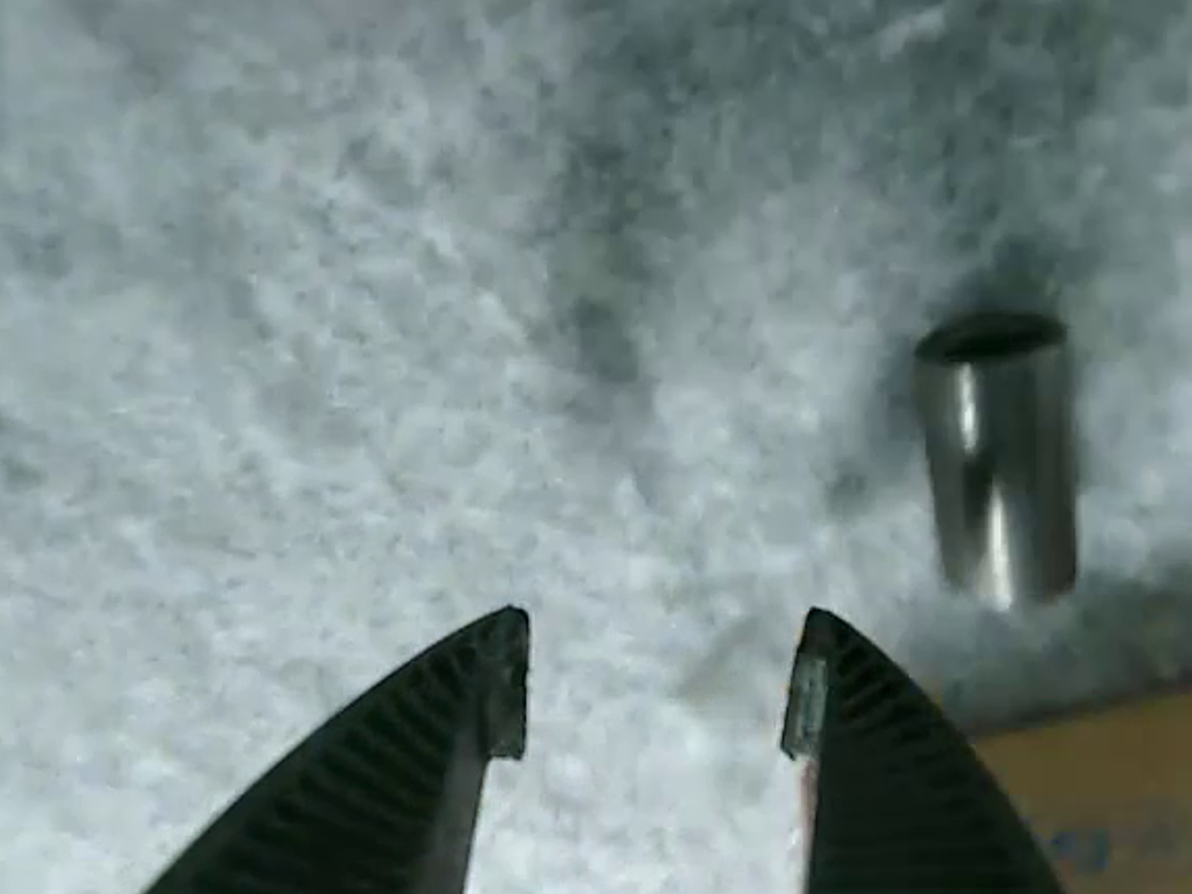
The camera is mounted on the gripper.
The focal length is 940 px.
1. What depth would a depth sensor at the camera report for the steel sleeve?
The camera is 120 millimeters from the steel sleeve.
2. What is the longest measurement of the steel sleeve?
About 41 millimeters.
